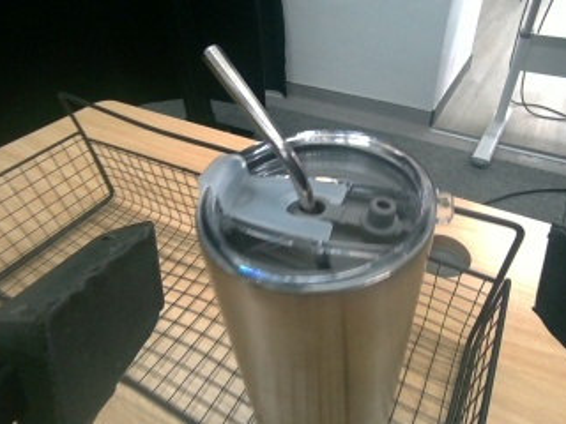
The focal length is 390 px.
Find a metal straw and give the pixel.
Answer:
(255, 110)

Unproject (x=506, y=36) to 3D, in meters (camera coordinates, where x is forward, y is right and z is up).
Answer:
(2.470, 1.517, 1.195)

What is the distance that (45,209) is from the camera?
414 mm

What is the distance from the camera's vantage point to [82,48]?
114.6 centimetres

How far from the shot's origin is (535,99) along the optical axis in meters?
1.787

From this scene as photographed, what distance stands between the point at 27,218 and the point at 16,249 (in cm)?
4.4

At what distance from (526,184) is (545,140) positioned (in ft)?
1.075

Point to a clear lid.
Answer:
(321, 207)

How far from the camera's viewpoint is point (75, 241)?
37.6 centimetres

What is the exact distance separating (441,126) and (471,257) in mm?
1529

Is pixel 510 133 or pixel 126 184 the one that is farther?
pixel 510 133

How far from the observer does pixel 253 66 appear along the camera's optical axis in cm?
125.9

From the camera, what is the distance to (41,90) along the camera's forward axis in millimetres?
1092

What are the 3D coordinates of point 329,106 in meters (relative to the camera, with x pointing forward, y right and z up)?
(1.912, 0.239, 0.527)

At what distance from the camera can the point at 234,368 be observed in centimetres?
26.5

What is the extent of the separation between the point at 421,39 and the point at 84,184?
1.498 m

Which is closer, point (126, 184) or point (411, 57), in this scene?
point (126, 184)

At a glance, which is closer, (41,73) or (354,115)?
(41,73)

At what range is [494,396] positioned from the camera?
233 millimetres
